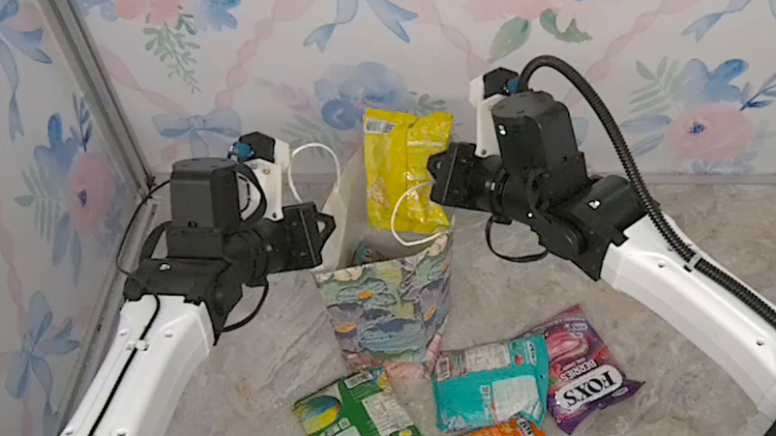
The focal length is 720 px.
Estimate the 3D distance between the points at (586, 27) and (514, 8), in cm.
11.1
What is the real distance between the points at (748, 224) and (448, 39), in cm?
57.0
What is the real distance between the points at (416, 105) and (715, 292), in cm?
71.6
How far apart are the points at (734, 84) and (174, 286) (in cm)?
91.2
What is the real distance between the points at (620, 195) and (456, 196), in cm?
18.3
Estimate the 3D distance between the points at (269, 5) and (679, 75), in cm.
62.5
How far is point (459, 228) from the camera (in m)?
1.166
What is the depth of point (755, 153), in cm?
123.4
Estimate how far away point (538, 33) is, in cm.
106.4
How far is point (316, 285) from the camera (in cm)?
80.0
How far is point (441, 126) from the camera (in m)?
0.813
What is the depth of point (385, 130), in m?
0.845
